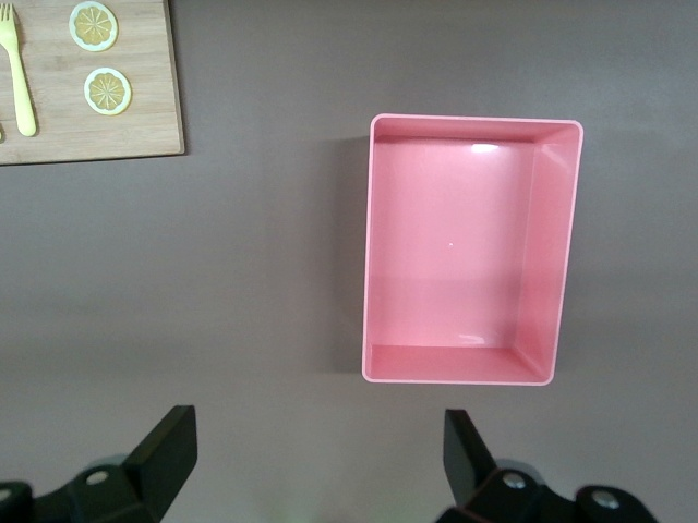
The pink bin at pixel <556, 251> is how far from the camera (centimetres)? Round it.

52cm.

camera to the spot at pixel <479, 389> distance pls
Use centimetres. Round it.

63cm.

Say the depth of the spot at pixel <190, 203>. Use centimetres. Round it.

58cm.

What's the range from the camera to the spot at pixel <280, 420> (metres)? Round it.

0.64m.

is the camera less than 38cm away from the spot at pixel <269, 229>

No.

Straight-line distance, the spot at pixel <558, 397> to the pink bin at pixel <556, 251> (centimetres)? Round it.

26cm.

